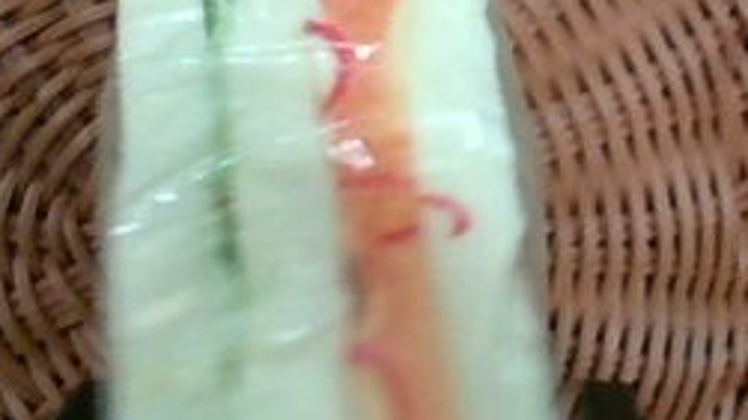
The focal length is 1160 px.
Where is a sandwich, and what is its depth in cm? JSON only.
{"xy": [338, 257], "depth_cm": 13.9}
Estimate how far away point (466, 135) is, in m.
0.142
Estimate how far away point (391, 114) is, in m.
0.143
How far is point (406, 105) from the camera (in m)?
0.143
